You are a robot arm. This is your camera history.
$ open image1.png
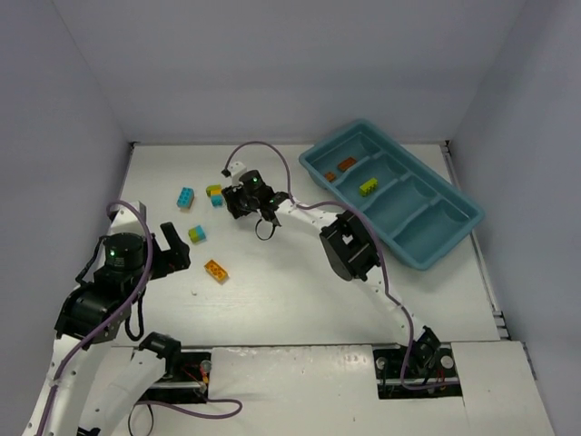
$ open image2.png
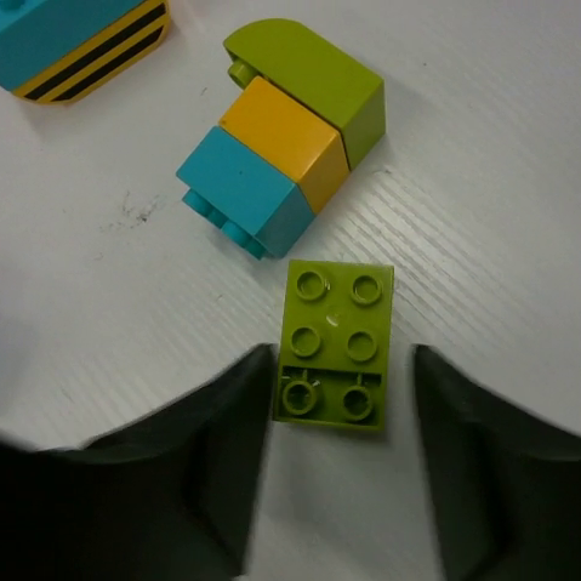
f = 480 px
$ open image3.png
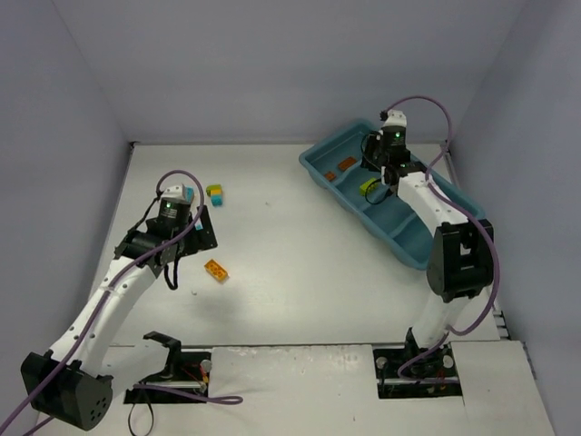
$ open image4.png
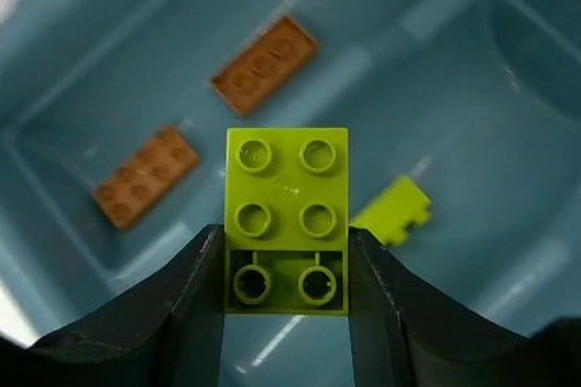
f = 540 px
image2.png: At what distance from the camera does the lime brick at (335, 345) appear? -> About 5.3 in
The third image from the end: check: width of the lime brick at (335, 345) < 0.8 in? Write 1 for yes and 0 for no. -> 0
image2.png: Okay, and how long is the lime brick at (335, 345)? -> About 1.8 in
